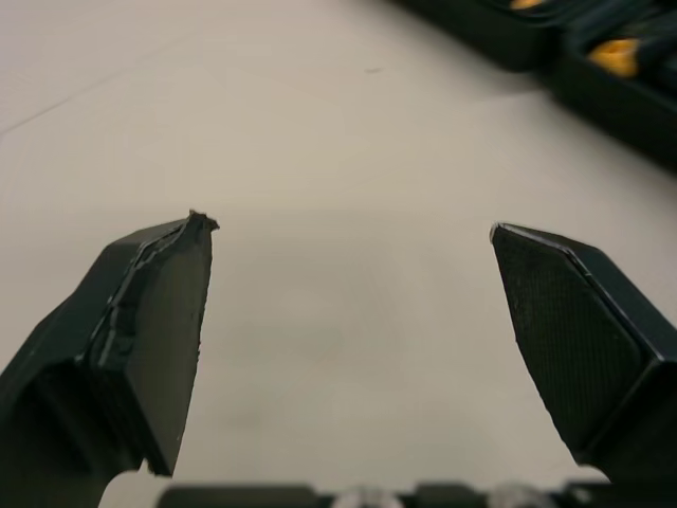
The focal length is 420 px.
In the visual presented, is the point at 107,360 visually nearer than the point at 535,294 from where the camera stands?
Yes

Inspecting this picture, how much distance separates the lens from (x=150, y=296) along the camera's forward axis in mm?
63

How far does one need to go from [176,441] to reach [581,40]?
0.230 meters

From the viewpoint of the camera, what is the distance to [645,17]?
0.206 meters

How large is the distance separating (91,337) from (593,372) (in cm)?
7.5

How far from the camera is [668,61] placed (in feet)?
0.623

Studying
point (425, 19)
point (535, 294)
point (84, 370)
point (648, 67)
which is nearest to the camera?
point (84, 370)

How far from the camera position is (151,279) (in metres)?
0.064

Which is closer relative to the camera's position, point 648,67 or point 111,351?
point 111,351

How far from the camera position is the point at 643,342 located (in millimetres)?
56

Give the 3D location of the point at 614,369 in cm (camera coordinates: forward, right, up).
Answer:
(6.0, 4.1, -1.8)

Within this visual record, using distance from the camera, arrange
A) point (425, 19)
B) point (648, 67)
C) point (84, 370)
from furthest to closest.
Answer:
point (425, 19) > point (648, 67) > point (84, 370)

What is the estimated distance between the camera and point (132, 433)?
61 mm

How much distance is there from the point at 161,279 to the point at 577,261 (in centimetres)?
6.9

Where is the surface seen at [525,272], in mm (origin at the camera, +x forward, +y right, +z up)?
(85, 39, -5)

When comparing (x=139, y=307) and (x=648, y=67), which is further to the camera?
(x=648, y=67)

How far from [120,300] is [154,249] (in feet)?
0.039

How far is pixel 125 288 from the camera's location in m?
0.062

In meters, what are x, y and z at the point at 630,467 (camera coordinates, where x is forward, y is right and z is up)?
(0.060, 0.043, -0.032)

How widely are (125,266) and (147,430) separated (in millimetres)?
25

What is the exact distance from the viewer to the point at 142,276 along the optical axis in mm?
64

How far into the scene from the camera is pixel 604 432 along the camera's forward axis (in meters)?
0.064
